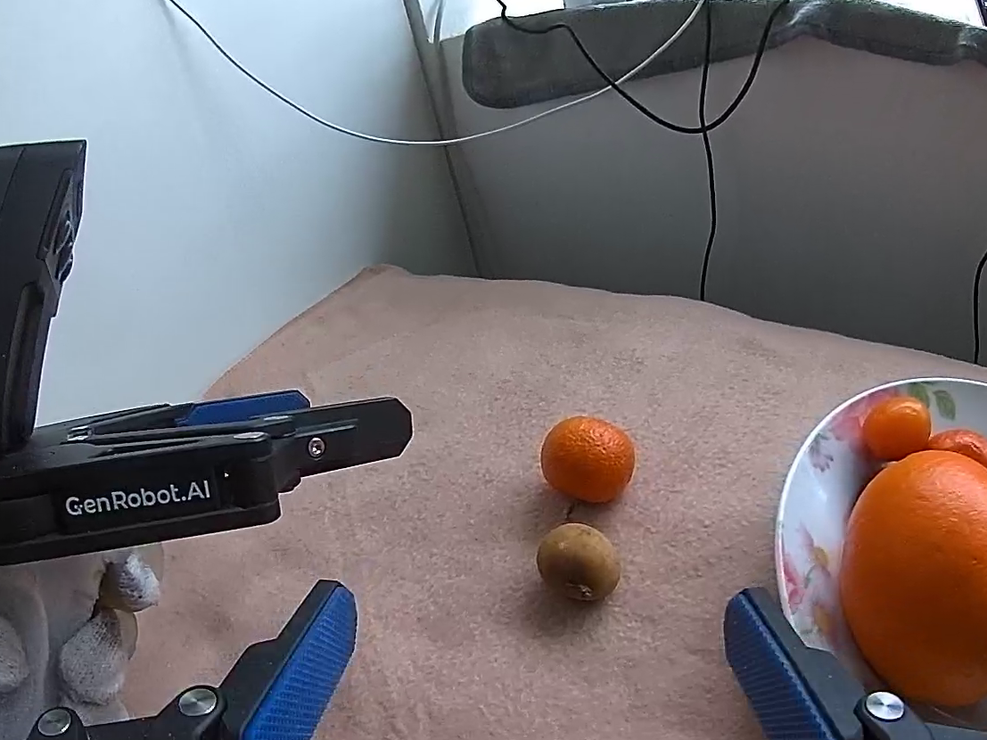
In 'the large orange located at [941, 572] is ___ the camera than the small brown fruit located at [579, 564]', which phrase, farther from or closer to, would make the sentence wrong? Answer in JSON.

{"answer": "farther from"}

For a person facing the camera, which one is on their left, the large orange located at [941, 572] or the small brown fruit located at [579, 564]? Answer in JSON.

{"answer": "the large orange"}

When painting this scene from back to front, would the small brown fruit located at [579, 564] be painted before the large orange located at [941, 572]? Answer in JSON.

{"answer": "yes"}

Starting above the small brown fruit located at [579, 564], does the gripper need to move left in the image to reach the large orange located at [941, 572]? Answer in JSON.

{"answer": "no"}

